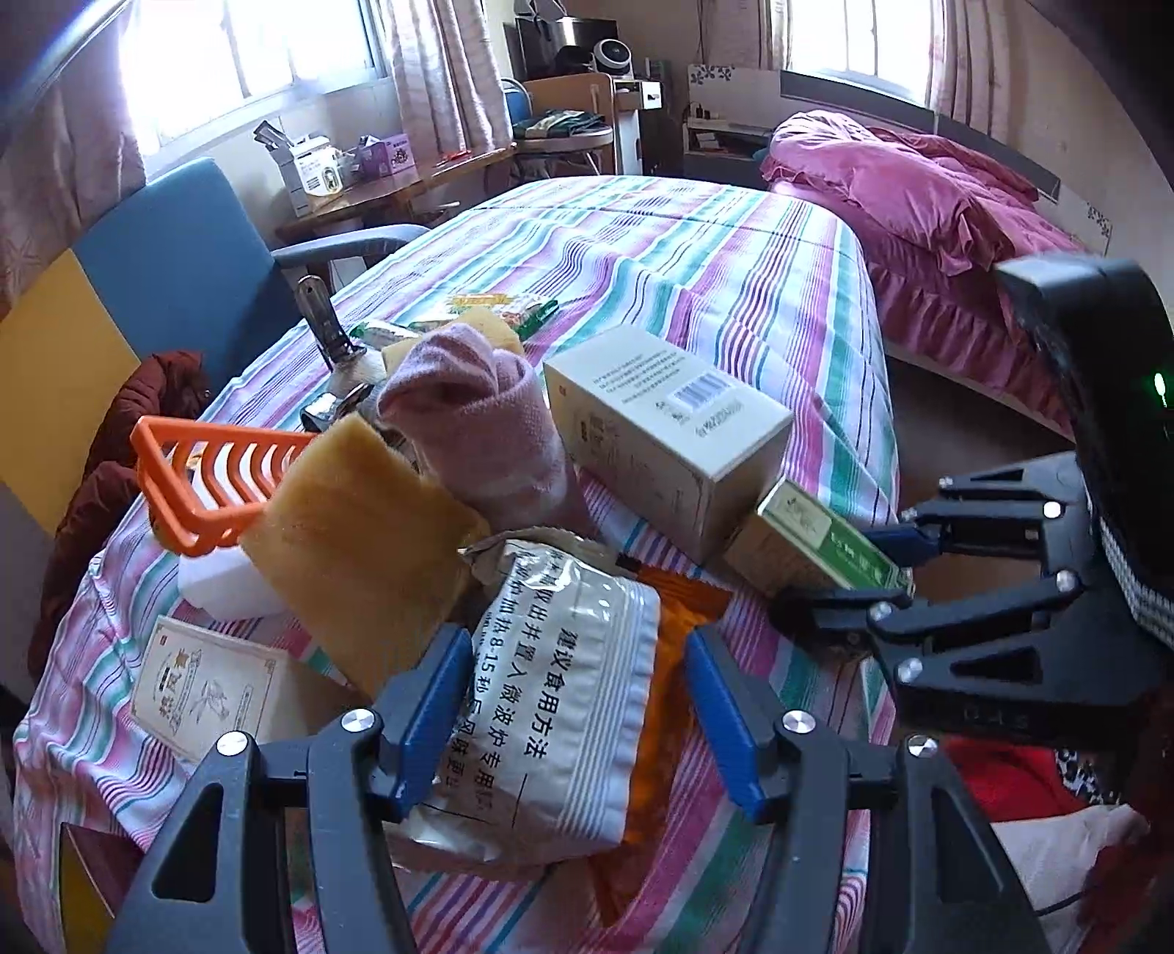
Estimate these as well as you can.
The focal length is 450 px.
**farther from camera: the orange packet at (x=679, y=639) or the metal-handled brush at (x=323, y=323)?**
metal-handled brush

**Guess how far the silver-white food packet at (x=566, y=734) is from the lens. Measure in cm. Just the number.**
9

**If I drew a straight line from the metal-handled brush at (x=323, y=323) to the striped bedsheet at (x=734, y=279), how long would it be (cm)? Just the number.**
31

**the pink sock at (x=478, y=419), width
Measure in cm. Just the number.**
4

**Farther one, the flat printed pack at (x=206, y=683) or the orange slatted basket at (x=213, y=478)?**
orange slatted basket

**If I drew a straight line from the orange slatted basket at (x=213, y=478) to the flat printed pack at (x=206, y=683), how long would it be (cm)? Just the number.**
8

